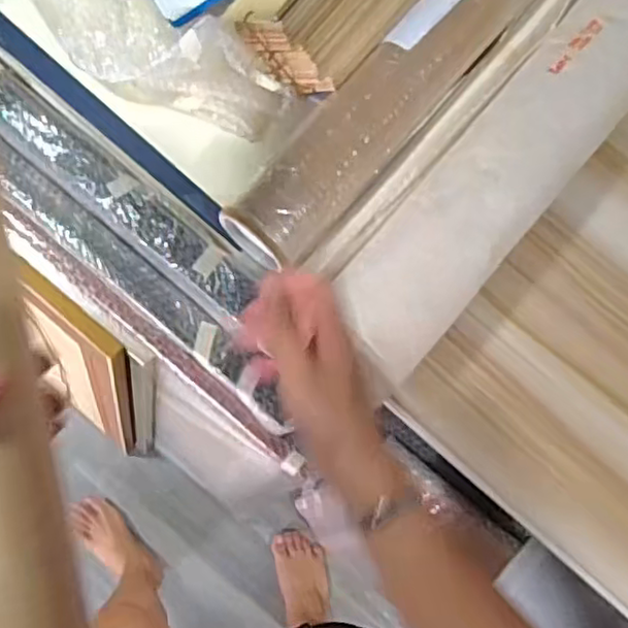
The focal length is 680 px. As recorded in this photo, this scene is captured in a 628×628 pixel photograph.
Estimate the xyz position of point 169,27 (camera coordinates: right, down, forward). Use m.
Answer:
(-0.151, -0.295, 0.691)

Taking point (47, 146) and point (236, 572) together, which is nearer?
point (47, 146)

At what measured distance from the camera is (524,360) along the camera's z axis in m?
0.69

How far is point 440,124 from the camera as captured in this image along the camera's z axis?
0.67 m

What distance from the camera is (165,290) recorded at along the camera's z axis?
0.72 meters

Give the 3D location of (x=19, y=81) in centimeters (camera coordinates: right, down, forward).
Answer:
(-30.3, -23.8, 67.4)

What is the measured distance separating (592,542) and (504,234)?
30.1 cm

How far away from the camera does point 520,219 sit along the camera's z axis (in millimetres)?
642

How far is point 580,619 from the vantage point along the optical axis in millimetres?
693

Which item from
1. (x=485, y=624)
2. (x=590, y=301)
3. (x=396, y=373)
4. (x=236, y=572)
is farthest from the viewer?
(x=236, y=572)

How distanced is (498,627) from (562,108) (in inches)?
18.32

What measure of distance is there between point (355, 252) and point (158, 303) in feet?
0.74

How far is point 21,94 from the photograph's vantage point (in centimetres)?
65.9

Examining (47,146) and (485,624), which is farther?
(47,146)

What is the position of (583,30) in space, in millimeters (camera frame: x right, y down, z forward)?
(252, -270, 674)

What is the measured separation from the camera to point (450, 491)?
89.1 cm

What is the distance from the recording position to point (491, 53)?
27.76 inches

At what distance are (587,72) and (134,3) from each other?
446mm

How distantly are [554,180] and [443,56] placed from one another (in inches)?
6.18

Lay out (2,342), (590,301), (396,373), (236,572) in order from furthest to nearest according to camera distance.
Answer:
(236,572) → (590,301) → (396,373) → (2,342)

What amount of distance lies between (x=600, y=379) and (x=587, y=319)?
6.0 centimetres

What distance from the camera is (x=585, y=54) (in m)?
0.66
